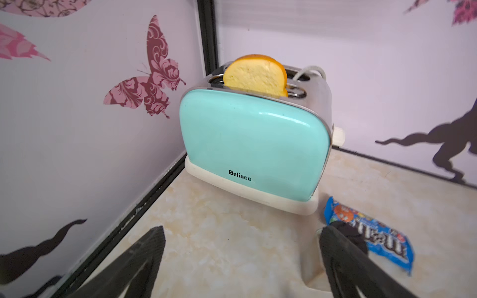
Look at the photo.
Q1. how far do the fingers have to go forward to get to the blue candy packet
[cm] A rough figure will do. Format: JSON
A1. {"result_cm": 11}

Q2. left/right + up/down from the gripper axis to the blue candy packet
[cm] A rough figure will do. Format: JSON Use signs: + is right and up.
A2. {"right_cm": 21, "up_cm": -16}

